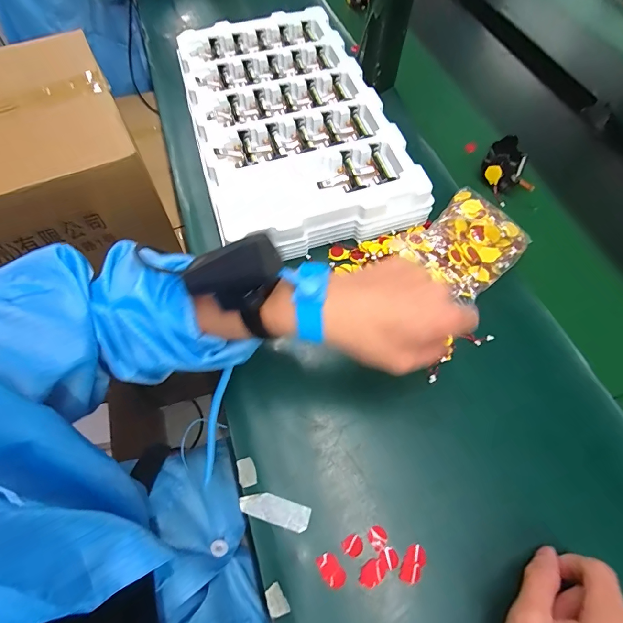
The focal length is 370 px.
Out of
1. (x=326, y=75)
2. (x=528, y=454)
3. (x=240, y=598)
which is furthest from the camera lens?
(x=326, y=75)

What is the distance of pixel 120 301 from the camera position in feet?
0.940

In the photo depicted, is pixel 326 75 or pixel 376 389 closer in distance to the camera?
pixel 376 389

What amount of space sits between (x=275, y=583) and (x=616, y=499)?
0.294 m

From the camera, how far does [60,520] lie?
0.214 meters

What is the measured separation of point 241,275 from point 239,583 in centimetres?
38.8

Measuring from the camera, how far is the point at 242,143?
0.475 meters

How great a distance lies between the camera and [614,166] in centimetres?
72.9

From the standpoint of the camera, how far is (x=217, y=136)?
46.7 centimetres

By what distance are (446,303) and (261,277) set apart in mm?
130

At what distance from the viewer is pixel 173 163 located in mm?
515

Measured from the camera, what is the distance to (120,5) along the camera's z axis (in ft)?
2.581

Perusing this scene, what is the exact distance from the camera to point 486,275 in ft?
1.332

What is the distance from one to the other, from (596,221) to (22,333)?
37.65 inches

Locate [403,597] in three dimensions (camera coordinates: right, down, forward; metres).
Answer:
(0.073, 0.226, 0.299)

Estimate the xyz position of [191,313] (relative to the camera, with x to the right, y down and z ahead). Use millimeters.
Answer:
(-92, 1, 286)

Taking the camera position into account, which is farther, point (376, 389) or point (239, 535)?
point (239, 535)

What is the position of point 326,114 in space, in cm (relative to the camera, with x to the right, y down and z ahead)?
(2.0, -25.8, 48.5)

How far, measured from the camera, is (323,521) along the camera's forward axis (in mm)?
323

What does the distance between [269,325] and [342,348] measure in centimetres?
6.0

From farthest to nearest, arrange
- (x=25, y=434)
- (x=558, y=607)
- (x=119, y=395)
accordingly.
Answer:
1. (x=119, y=395)
2. (x=558, y=607)
3. (x=25, y=434)

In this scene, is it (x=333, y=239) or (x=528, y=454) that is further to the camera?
(x=333, y=239)

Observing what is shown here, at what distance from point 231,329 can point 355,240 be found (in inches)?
8.64
